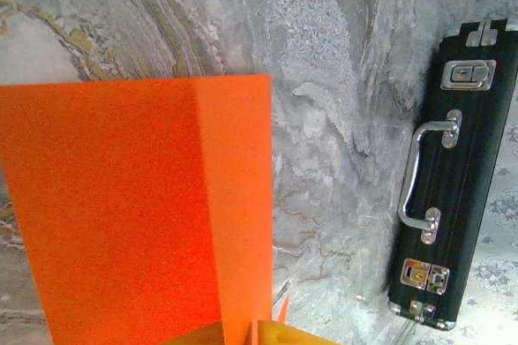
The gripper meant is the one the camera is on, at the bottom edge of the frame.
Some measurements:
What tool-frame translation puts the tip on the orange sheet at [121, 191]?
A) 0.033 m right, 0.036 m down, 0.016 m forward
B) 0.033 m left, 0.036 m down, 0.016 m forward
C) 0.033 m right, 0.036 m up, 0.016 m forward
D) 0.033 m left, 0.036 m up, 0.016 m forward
D) 0.033 m left, 0.036 m up, 0.016 m forward
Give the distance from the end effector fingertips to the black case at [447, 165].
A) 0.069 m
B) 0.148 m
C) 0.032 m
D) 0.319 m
D) 0.319 m
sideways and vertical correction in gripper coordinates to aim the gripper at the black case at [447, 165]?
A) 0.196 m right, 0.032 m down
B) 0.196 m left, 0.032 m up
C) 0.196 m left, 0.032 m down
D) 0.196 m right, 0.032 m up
A) 0.196 m right, 0.032 m down
